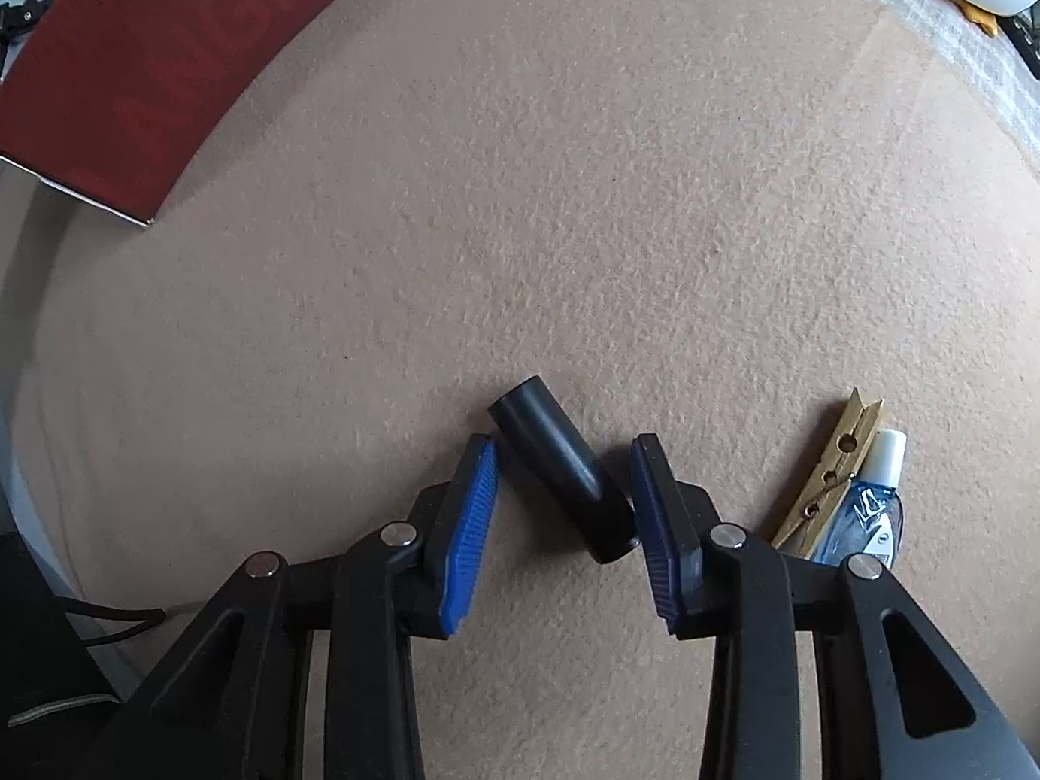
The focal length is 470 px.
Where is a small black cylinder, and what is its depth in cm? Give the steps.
Location: (528, 414)
Opposite edges: (547, 487), (593, 453)
Size in pixels = √((593 - 547)² + (487 - 453)²) = 57 px
Actual size ≈ 1.5 cm
Depth = focal length × actual size / size in pixels = 470 × 1.5 / 57 = 12.4 cm
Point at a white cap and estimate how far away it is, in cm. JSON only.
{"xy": [883, 465], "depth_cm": 11.1}
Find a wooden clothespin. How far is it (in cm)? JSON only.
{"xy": [820, 499], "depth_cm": 11.1}
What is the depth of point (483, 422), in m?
0.127
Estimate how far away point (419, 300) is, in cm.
13.2
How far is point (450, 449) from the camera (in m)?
0.126
